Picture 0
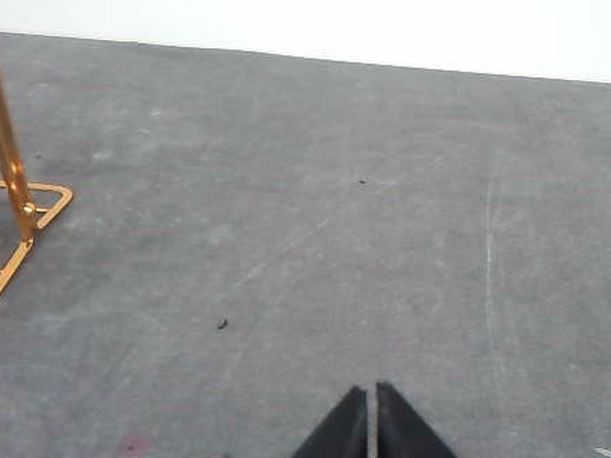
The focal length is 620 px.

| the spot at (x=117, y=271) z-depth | 0.349 meters |
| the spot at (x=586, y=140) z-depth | 0.543 meters |
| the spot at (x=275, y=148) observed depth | 0.494 meters |
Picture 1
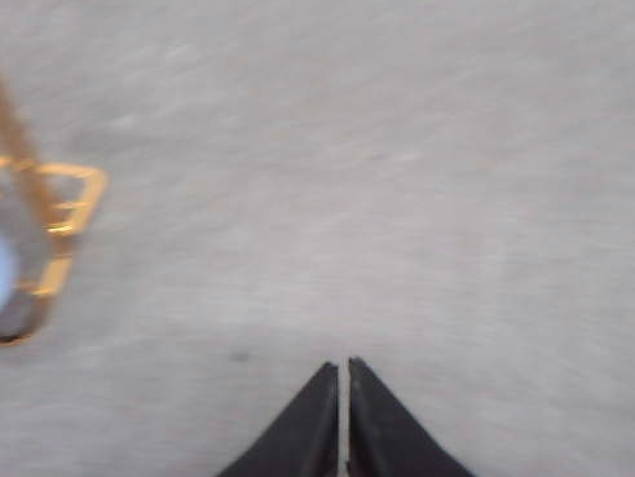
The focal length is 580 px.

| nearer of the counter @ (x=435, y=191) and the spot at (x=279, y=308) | the spot at (x=279, y=308) |
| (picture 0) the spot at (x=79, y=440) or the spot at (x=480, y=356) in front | the spot at (x=79, y=440) |
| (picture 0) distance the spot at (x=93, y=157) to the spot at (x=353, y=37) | 0.339 meters |
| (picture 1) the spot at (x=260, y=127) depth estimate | 0.440 meters |
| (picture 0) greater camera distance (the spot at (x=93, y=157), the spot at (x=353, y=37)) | the spot at (x=353, y=37) |
